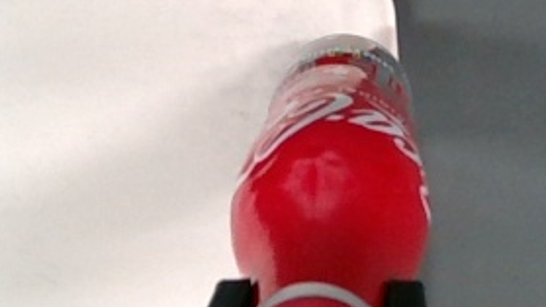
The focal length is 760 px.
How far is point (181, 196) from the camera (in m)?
0.351
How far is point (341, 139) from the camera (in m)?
0.179
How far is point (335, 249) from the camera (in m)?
0.151
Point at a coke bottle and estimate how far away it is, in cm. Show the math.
Position in the image: (331, 182)
Edge pixels: (242, 271), (418, 270)
Size in the image = √((418 - 242)² + (271 - 270)²) = 176 px
Real size ≈ 3.8 cm
Depth = focal length · real size / size in the image = 760 · 3.8 / 176 = 16.4 cm
